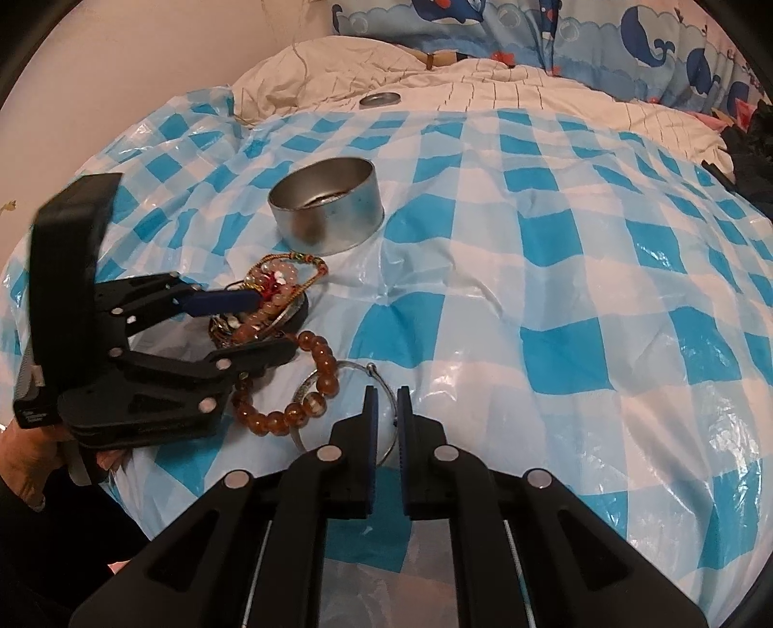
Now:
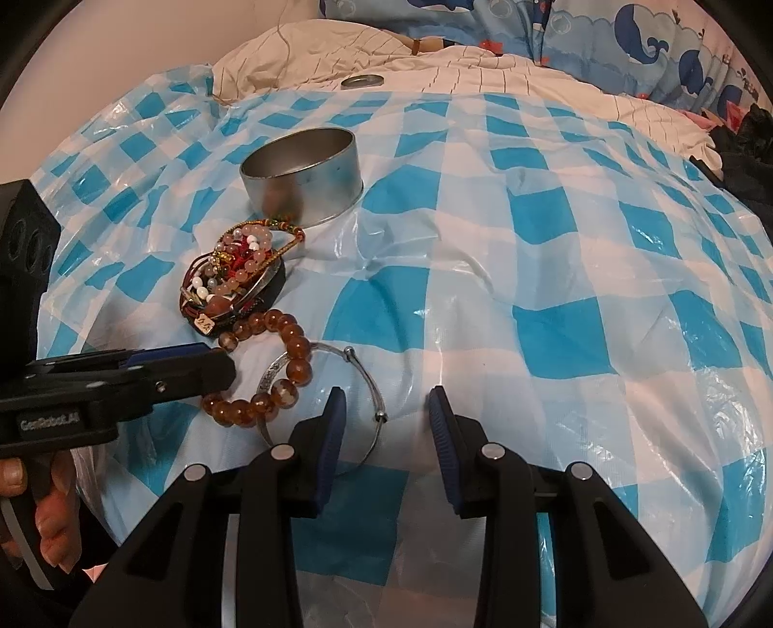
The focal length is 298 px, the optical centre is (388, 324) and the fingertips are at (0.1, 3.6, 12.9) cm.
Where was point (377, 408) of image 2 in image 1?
[394, 415]
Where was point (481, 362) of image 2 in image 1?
[488, 379]
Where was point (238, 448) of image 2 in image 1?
[273, 453]
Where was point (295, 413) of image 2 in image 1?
[326, 420]
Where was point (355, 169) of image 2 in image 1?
[376, 198]
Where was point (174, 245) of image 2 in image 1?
[207, 267]
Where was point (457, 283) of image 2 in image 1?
[469, 307]
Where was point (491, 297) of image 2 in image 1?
[500, 320]
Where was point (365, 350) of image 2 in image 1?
[384, 366]
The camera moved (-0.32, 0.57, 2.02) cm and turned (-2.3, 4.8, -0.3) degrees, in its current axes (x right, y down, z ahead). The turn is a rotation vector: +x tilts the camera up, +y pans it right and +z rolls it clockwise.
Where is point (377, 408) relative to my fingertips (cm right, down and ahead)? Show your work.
Match in image 1: (394, 415)
Lens distortion: small
Without the rotation = (394, 415) rotated by (2.3, -4.8, 0.3) degrees = (369, 402)
Shift in x = 369 - 377 = -8 px, too small to triangulate
Depth by eye ≈ 12.2 cm
Right of the camera ≈ -0.5 cm
Down from the camera ≈ 3.6 cm
From the fingertips = (right, down, depth) - fingertips = (-0.5, 3.6, 12.2) - (0.1, 3.6, 12.9) = (-0.6, 0.0, -0.7) cm
Between the fingers? yes
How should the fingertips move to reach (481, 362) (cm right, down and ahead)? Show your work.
Match in image 1: (488, 379)
Lens distortion: too large to triangulate
Depth by eye ≈ 12.3 cm
Right of the camera ≈ 4.0 cm
Down from the camera ≈ 1.6 cm
From the fingertips = (right, down, depth) - fingertips = (4.0, 1.6, 12.3) - (0.1, 3.6, 12.9) = (3.9, -2.0, -0.6) cm
Between the fingers? no
